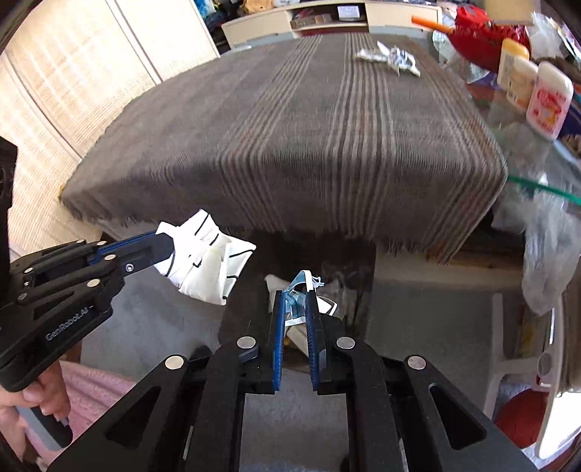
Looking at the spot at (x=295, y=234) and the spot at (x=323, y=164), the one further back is the spot at (x=295, y=234).
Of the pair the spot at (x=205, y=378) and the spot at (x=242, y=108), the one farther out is the spot at (x=242, y=108).
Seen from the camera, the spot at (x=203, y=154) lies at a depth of twenty-four centimetres.
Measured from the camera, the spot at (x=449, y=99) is twenty centimetres away.
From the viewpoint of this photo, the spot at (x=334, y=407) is thirty-eight centimetres away.
